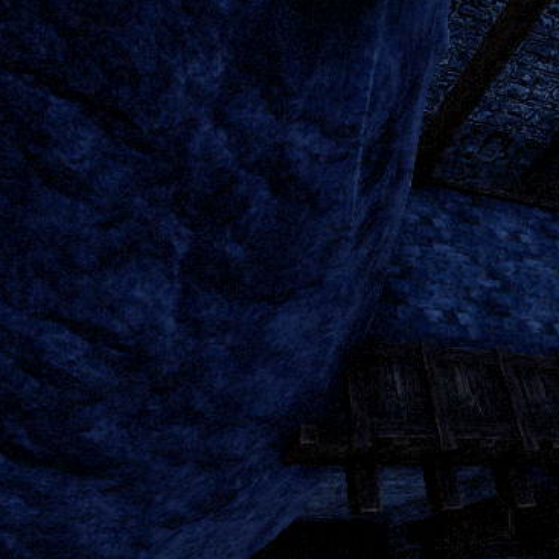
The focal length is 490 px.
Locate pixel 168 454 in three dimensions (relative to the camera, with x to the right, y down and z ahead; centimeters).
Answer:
(-85, 136, 405)

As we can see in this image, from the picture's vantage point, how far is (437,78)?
9205 mm

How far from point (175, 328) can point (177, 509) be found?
7.34 feet

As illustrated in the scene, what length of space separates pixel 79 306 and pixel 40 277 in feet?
0.89

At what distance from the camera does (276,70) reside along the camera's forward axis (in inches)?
95.9

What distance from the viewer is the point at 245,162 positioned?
2.70 meters

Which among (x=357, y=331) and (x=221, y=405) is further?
(x=357, y=331)

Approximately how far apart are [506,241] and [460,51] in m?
4.23

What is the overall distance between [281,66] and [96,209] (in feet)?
4.07

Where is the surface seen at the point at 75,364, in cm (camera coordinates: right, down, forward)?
(-127, 52, 327)

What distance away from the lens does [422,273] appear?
6.03 m

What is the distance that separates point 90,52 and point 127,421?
2484 mm

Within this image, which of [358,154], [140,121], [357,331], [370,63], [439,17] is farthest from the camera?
[357,331]

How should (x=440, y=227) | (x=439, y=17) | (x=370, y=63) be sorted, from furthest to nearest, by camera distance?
1. (x=440, y=227)
2. (x=439, y=17)
3. (x=370, y=63)

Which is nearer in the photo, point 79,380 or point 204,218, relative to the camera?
point 204,218

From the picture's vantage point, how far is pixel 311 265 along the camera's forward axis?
3.51 metres

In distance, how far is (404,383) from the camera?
5.14 meters

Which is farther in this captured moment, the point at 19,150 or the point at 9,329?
the point at 9,329

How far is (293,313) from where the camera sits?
12.3 feet

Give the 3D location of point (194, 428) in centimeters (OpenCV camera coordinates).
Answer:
(-65, 116, 402)

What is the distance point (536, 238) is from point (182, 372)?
591cm

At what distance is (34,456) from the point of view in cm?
371

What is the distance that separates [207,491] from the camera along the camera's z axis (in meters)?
4.72
